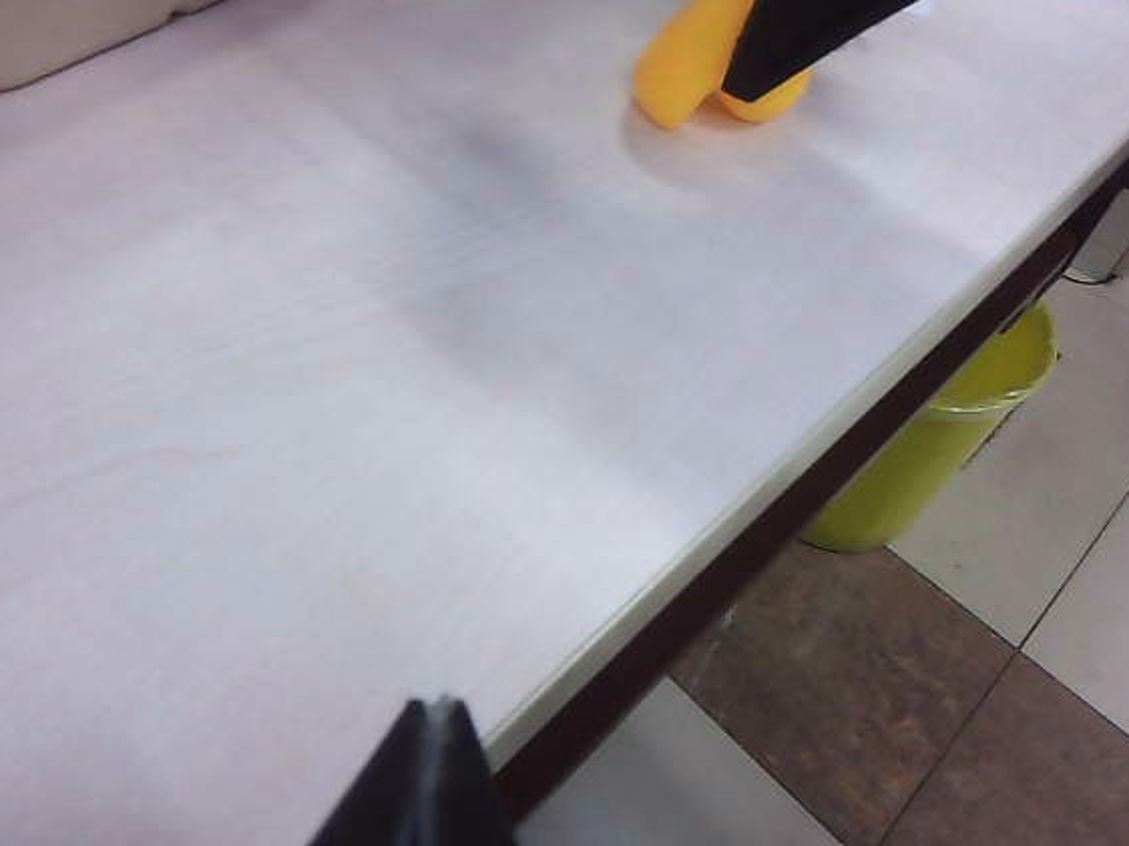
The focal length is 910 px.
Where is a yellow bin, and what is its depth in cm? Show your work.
Location: (880, 503)
Endpoints: (835, 549), (1053, 327)
Span in the image = sqrt((1053 - 835)**2 + (549 - 327)**2) = 311 px
True span ~ 31.7 cm
Depth = focal length * true span / span in the image = 910 * 31.7 / 311 = 92.8 cm
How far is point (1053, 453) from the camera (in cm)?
110.7
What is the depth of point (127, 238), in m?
0.236
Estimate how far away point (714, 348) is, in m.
0.225
